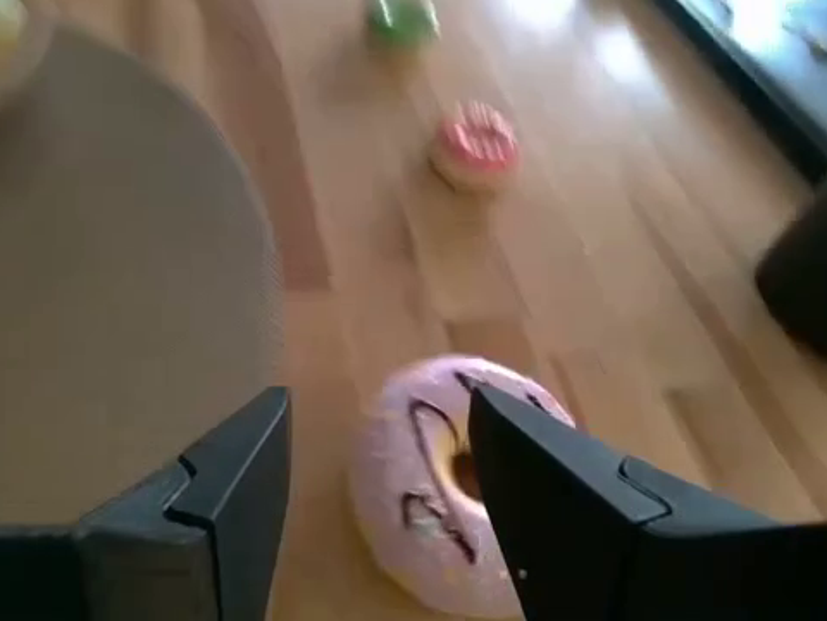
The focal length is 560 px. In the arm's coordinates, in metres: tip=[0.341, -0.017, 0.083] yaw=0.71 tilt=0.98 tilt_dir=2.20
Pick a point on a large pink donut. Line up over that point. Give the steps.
Large pink donut: pixel (422, 492)
Where the gripper would land: (328, 534)
Offset right in the image: about 0.025 m
Offset up in the image: about 0.006 m
Image right, in the arm's axes = (cos(yaw), sin(yaw)) = (cos(0.71), sin(0.71)) = (0.758, 0.652)
Image up, in the arm's axes = (-sin(yaw), cos(yaw)) = (-0.652, 0.758)
Move = offset right * image right + offset up * image up = 0.025 * (0.758, 0.652) + 0.006 * (-0.652, 0.758) = (0.015, 0.021) m
Target = tip + move = (0.341, -0.017) + (0.015, 0.021) = (0.356, 0.004) m
Distance to move = sqrt(0.015^2 + 0.021^2) = 0.026 m
Lined up before the move (within 0.02 m)? 0.026 >= 0.02, so no
